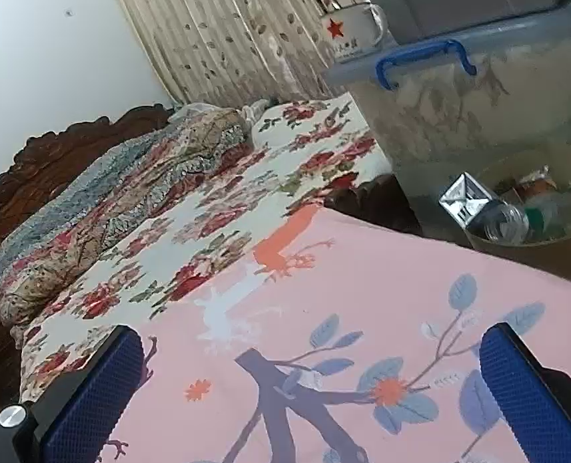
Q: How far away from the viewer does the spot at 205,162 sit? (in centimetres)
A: 164.4 cm
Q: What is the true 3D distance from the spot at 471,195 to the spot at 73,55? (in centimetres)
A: 258.5 cm
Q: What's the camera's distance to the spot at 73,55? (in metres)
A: 2.178 m
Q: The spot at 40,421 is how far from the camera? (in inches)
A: 2.8 in
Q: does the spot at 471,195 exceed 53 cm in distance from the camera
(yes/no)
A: no
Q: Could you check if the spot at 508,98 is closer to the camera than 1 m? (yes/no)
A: yes
